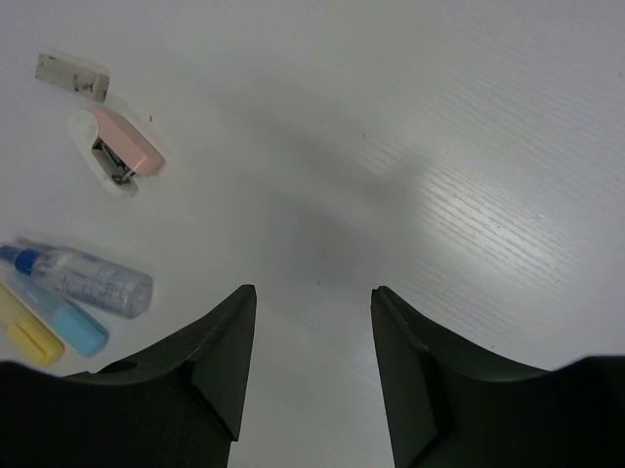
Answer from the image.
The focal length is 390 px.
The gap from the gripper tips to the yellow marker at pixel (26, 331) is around 31.0 centimetres.
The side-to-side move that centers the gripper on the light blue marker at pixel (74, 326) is 19.8 centimetres to the left.
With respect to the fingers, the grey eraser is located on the left.
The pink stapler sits 20.2 centimetres from the gripper's fingertips.
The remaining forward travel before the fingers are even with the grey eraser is 20.8 centimetres.
